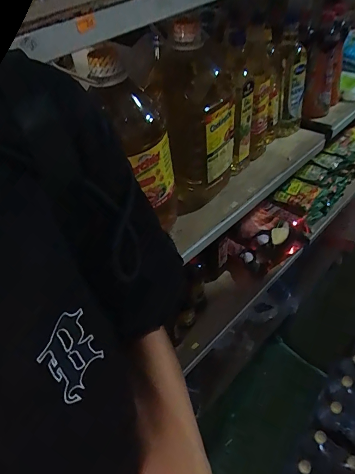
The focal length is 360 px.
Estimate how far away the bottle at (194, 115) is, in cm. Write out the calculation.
Opposite edges: (187, 15), (212, 198)
Actual size ≈ 37.0 cm
Size in the image = sqrt((212 - 187)^2 + (198 - 15)^2) = 185 px
Depth = focal length * actual size / size in the image = 360 * 37.0 / 185 = 72.0 cm
